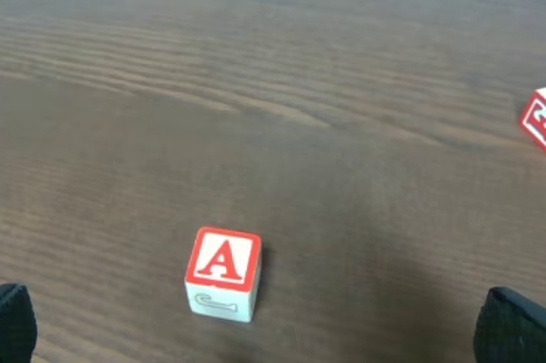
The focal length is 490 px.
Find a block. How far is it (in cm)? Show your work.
Location: (222, 280)
Endpoints: (215, 315), (231, 231)
Apparent size = √((231 - 215)² + (315 - 231)²) = 86 px
Actual size ≈ 4.0 cm
Distance = focal length · actual size / apparent size = 490 · 4.0 / 86 = 22.8 cm
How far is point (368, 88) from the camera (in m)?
0.346
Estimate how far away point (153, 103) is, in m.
0.338
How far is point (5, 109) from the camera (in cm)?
33.6
